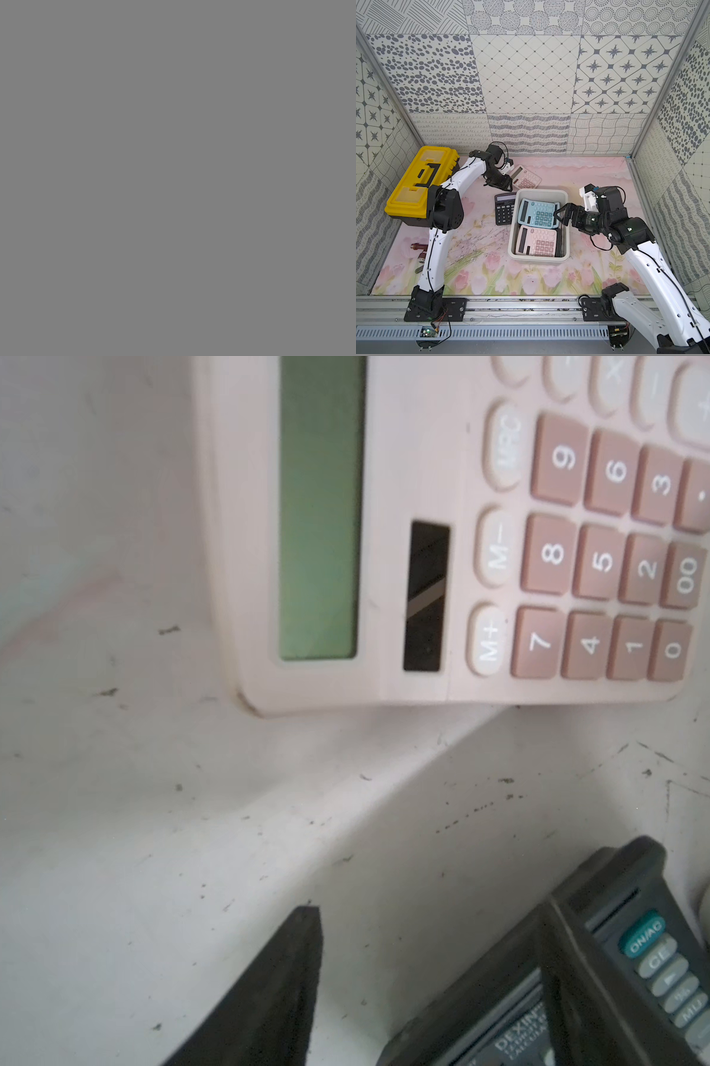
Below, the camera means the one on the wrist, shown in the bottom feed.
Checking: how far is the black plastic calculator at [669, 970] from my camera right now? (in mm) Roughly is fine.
119 mm
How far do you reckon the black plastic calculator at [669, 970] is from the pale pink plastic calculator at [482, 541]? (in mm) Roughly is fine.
145 mm
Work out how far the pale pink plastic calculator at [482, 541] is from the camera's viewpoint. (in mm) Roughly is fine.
91 mm
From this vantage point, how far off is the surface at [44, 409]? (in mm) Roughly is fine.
105 mm
